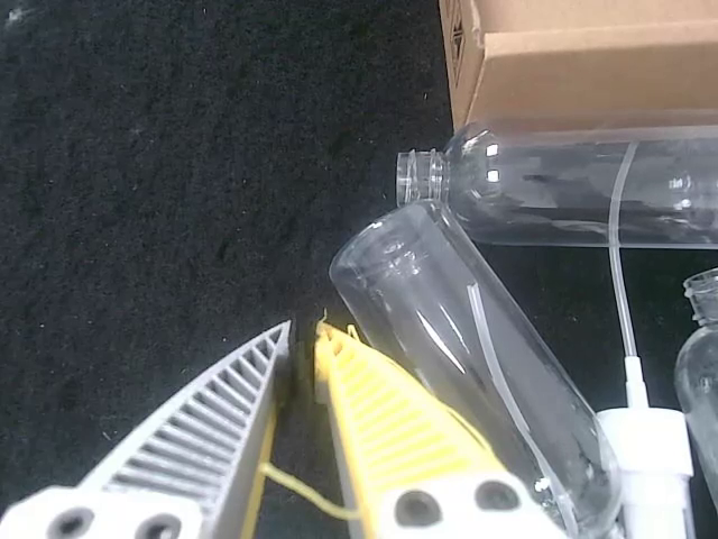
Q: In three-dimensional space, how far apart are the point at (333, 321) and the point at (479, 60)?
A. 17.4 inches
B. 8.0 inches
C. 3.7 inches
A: C
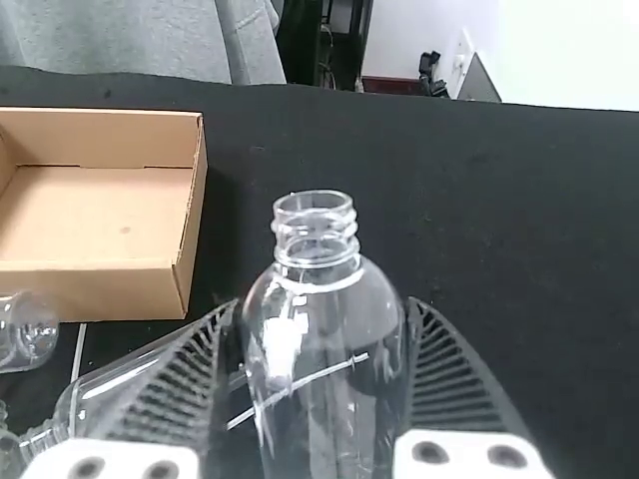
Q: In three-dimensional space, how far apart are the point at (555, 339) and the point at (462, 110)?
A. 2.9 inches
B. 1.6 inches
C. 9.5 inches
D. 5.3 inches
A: C
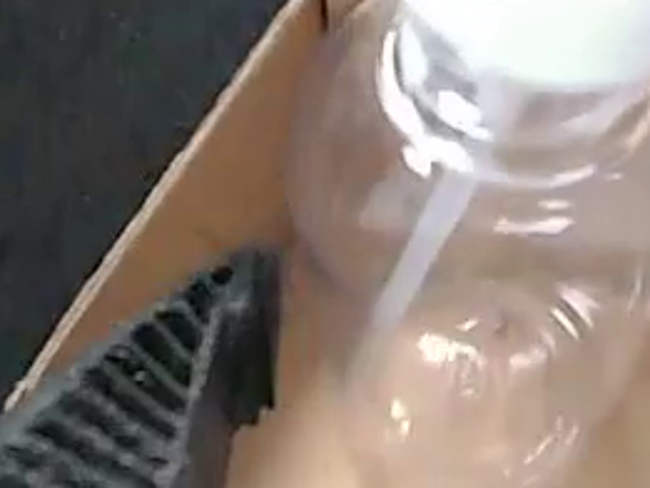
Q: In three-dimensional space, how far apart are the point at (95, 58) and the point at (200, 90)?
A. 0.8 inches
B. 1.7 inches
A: A
